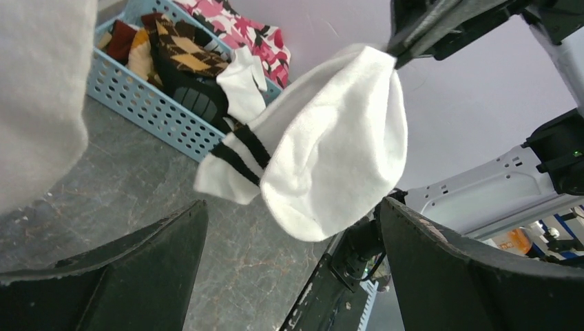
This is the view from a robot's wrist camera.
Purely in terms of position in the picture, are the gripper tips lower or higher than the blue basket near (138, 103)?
lower

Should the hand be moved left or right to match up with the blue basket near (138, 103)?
left

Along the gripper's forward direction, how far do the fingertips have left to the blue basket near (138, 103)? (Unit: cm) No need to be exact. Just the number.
23

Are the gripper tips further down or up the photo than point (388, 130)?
down

